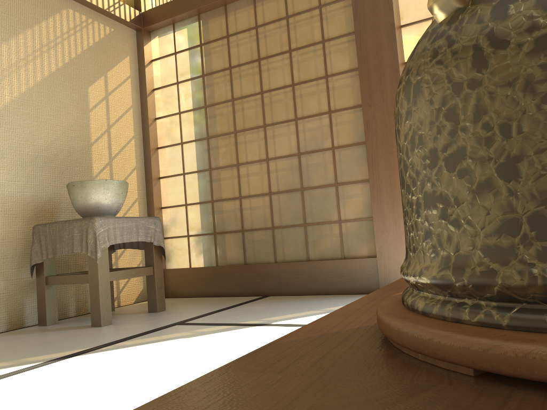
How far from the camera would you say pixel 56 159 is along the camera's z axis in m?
3.15

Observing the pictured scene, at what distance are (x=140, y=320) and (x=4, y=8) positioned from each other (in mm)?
2098

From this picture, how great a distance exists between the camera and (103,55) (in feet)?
11.9

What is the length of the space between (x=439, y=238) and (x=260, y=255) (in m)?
3.30

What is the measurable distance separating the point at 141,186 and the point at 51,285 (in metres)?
1.25

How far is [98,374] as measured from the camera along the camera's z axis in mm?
1538

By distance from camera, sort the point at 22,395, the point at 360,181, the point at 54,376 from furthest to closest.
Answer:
the point at 360,181
the point at 54,376
the point at 22,395

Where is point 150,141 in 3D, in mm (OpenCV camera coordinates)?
(-1006, -517, 3869)

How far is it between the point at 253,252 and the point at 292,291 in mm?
428

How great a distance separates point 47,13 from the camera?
10.5 feet

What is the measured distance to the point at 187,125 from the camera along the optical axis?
380 centimetres

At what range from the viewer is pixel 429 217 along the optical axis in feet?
0.64

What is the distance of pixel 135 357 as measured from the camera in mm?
1730

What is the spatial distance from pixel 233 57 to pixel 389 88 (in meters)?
1.29

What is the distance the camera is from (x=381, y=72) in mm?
2984

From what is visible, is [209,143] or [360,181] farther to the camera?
[209,143]

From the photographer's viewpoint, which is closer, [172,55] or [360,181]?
[360,181]

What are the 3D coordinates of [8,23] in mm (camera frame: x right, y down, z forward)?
(-1646, -1131, 2946)

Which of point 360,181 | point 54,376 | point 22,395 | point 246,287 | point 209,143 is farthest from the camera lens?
point 209,143

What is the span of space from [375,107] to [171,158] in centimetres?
174

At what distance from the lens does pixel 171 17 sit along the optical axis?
12.5ft

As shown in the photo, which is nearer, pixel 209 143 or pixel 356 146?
pixel 356 146

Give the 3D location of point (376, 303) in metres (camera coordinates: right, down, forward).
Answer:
(0.07, 0.07, 0.33)
